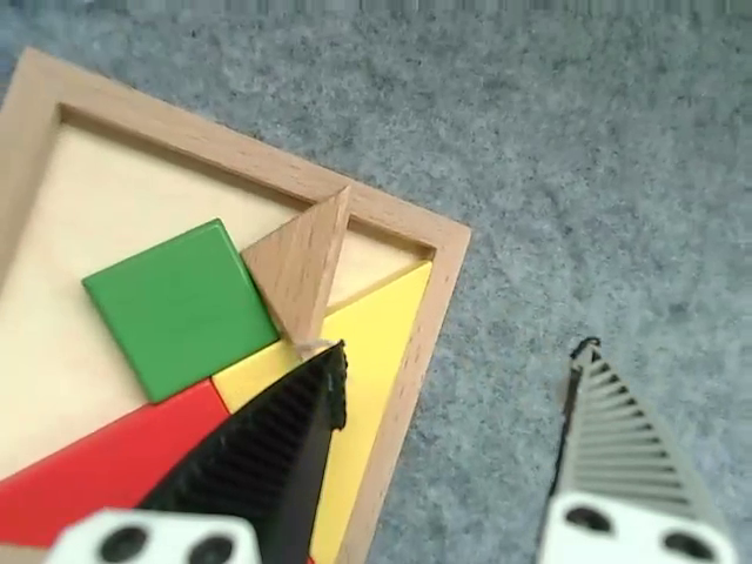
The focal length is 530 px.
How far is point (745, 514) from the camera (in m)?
0.214
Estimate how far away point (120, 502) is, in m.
0.130
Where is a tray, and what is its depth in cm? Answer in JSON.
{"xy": [178, 132], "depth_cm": 13.1}
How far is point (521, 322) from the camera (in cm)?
17.6
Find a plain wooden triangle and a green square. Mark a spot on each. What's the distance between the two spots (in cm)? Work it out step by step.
Plain wooden triangle: at (300, 264), depth ~ 13.1 cm
Green square: at (182, 308), depth ~ 13.1 cm
Offset in the image plane ~ 3.1 cm
Depth offset = 13.1 - 13.1 = 0.0 cm
Straight-line distance = sqrt(offset in the image plane**2 + depth offset**2) = sqrt(3.1**2 + 0.0**2) = 3.1 cm
